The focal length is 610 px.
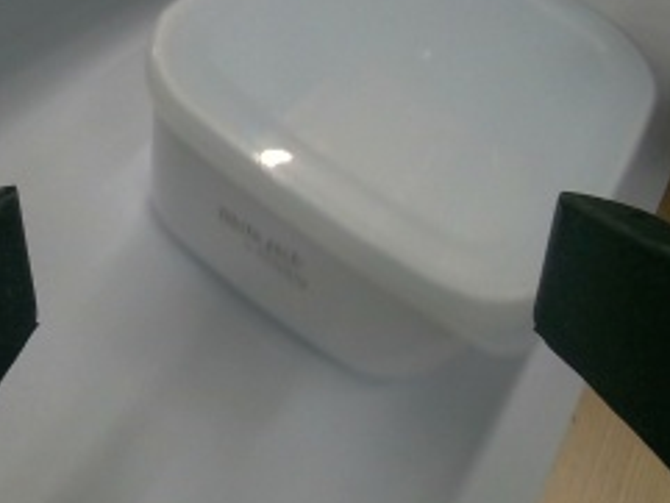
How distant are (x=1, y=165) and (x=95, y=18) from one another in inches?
3.10

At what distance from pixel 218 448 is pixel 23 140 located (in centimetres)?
11.7

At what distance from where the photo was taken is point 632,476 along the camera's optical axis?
0.207 m

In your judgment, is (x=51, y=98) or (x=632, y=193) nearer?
(x=51, y=98)

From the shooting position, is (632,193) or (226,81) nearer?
(226,81)

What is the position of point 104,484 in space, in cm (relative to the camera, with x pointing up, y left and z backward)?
(-5.8, 5.7, -14.4)

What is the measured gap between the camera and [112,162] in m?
0.192

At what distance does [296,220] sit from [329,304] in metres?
0.035

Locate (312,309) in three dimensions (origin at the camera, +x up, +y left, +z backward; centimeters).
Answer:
(-1.6, 0.7, -16.4)

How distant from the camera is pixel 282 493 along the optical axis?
0.516 feet

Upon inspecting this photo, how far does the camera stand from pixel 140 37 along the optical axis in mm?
224

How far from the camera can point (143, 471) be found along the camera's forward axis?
149 mm

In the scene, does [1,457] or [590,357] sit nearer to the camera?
[590,357]

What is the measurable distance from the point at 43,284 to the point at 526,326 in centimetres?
12.7

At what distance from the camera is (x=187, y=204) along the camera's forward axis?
0.165 metres

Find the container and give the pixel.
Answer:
(407, 120)

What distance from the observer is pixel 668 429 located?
81 millimetres

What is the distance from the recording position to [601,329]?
92 millimetres
